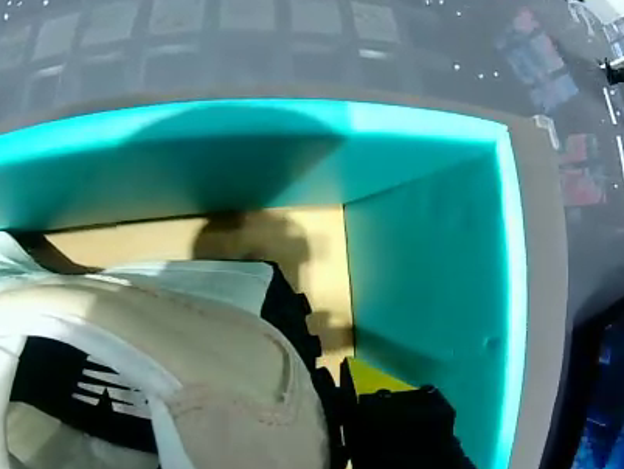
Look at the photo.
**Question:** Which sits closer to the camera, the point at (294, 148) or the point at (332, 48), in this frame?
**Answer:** The point at (294, 148), by the look of it.

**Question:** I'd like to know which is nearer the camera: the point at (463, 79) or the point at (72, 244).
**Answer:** It looks like the point at (72, 244) is nearer.

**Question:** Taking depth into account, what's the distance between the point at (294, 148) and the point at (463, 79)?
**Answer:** About 0.264 meters.

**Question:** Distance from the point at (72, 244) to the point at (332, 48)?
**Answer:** I get 0.232 meters.

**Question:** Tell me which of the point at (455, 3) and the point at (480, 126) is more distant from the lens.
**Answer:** I think the point at (455, 3).

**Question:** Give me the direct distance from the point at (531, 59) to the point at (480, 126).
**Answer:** I'd say 0.368 meters.

